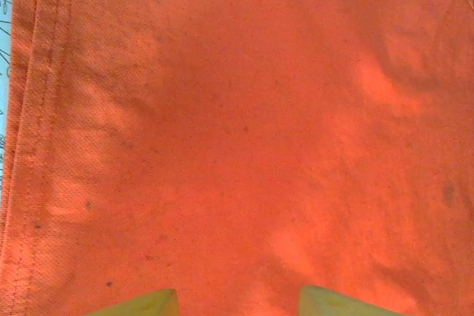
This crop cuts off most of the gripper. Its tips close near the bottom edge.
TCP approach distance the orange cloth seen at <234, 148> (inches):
5.7
